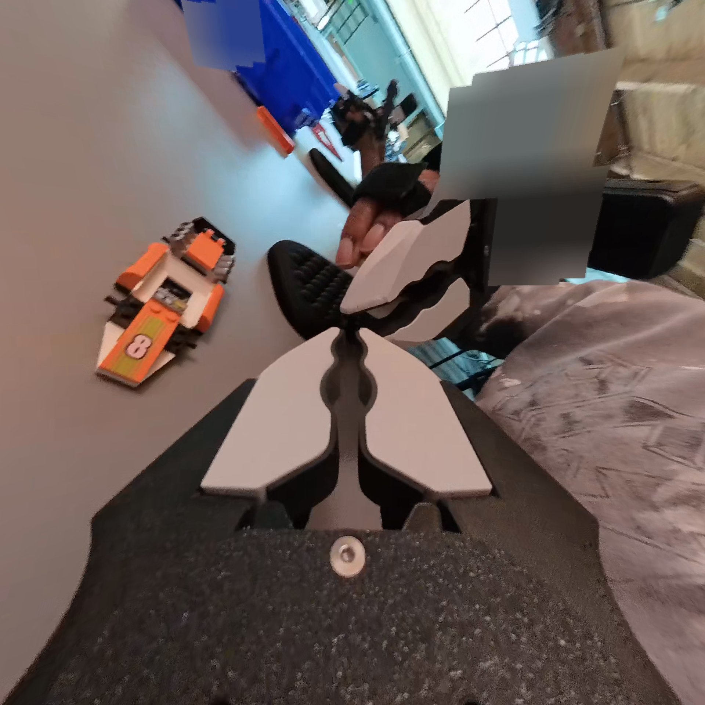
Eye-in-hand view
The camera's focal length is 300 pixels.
Q: Checking: how far is the spot at (31, 410) from my camera right now?
(A) 7.0 cm
(B) 10.7 cm
A: (B) 10.7 cm
Q: Compared with the spot at (224, 131), is the spot at (52, 156) farther from the camera?
(A) No
(B) Yes
A: (A) No
Q: Need depth of the spot at (328, 4) from the camera.
(A) 262.1 cm
(B) 430.3 cm
A: (B) 430.3 cm
Q: For the log: distance between the spot at (328, 4) and the spot at (224, 131)?
(A) 315.6 cm
(B) 622.3 cm
A: (B) 622.3 cm
Q: the spot at (570, 26) vs the spot at (231, 317), which is further away
(A) the spot at (570, 26)
(B) the spot at (231, 317)
A: (A) the spot at (570, 26)
